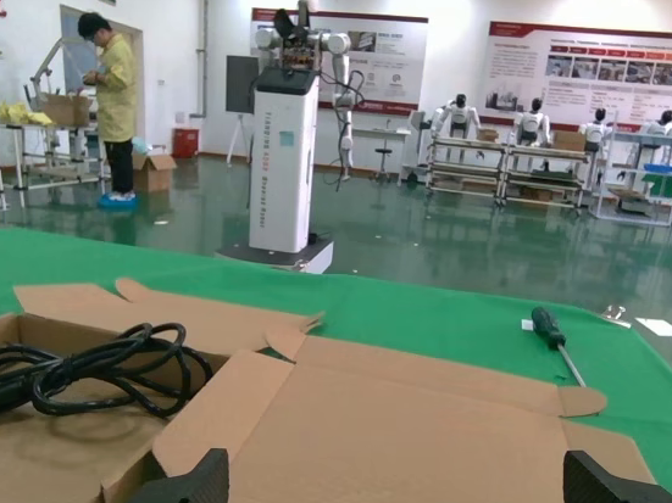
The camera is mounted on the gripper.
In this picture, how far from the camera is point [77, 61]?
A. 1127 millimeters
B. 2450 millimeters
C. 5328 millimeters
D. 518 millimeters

C

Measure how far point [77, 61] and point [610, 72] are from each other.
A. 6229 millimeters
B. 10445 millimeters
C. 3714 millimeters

A

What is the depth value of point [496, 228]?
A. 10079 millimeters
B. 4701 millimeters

B

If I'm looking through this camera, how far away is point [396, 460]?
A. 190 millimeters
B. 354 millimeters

B

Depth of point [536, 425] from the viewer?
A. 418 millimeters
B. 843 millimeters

A

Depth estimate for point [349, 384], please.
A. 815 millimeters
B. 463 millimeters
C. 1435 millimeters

B

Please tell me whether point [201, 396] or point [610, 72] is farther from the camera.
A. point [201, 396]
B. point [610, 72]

B

